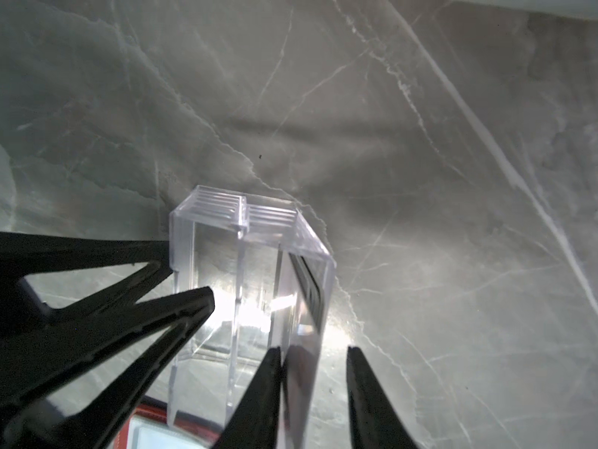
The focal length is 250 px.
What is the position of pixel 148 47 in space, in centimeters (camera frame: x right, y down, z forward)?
(-7.8, -8.6, 13.3)

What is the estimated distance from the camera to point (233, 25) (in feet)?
0.41

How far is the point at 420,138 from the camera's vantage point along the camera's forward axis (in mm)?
123

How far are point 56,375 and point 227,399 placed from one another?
49 mm

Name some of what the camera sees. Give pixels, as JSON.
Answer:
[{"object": "clear acrylic stand", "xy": [244, 217]}]

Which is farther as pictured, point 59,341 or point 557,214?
point 557,214

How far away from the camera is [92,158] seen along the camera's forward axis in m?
0.15

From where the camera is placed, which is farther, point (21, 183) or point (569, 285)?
point (21, 183)

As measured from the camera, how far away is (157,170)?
148mm

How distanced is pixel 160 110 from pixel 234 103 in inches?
1.68

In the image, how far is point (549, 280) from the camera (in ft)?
0.43

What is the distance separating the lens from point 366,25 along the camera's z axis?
0.12m

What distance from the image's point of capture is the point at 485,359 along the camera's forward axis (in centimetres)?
14.5

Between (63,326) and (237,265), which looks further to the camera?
(237,265)

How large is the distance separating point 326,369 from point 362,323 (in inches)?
1.51

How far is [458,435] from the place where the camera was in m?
0.16

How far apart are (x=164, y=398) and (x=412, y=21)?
261mm

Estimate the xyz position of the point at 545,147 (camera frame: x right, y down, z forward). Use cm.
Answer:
(12.0, -3.5, 11.6)
